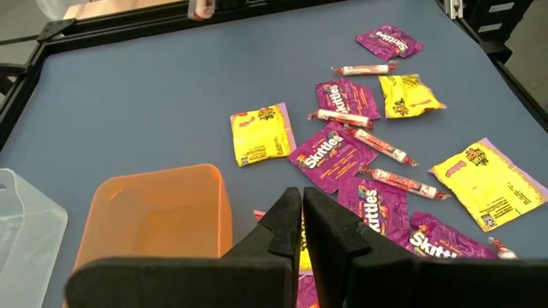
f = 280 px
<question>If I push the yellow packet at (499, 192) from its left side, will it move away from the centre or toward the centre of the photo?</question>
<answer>away from the centre</answer>
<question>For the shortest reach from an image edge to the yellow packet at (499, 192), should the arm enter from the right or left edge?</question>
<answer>right</answer>
